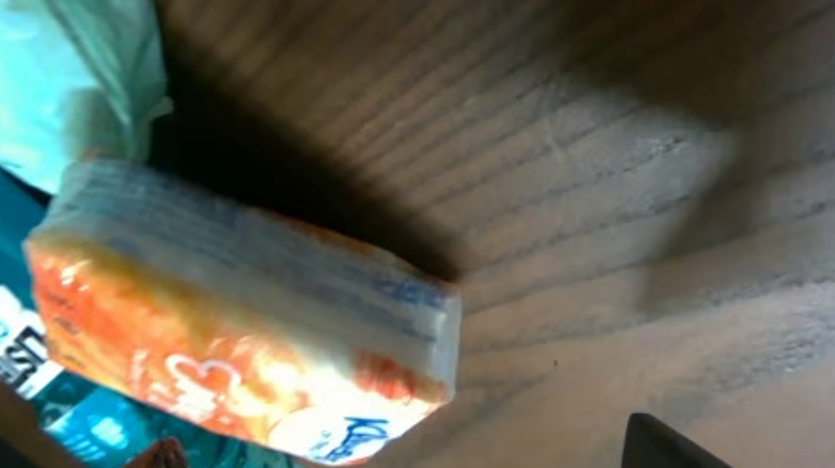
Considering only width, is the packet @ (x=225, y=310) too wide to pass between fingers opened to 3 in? no
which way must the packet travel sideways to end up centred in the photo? right
